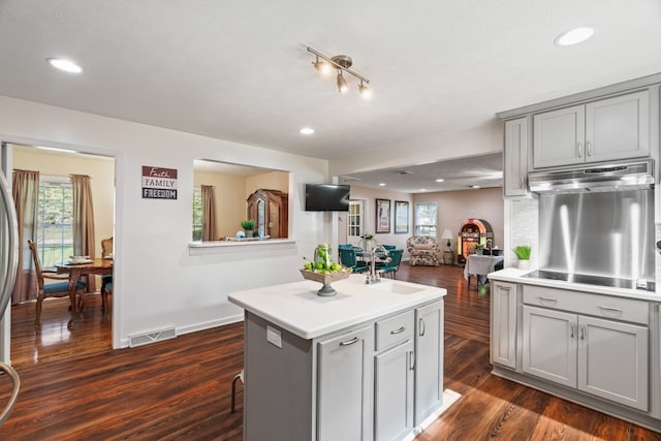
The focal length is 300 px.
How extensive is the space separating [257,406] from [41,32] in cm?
237

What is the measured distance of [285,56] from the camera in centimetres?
189

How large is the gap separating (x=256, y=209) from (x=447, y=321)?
409 centimetres

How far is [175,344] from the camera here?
10.8 feet

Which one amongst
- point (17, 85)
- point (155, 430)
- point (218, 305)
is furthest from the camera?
point (218, 305)

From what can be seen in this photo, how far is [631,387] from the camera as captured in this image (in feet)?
6.68

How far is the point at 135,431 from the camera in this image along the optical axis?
1.95 metres

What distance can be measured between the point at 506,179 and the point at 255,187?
18.8 feet

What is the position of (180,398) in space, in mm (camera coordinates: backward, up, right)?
(-2309, -1350, -1142)

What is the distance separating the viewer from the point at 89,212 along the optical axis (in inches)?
211

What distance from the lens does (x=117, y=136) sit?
3.12 metres

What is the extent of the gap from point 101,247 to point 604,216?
7119mm

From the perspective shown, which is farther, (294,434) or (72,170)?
(72,170)

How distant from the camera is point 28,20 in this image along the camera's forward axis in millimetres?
1556

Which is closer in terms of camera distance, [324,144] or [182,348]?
[182,348]

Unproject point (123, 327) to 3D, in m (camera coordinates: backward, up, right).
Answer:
(-3.16, -1.12, -2.15)

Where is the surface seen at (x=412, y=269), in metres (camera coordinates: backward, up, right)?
(-8.64, -1.38, 2.34)

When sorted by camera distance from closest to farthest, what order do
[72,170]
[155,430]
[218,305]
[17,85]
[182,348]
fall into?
1. [155,430]
2. [17,85]
3. [182,348]
4. [218,305]
5. [72,170]

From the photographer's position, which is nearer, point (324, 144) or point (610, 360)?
point (610, 360)

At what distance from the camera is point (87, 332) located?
3.60 metres

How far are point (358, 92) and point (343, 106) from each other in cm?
32

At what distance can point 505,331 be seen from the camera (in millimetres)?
2602

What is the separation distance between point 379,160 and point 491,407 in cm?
307
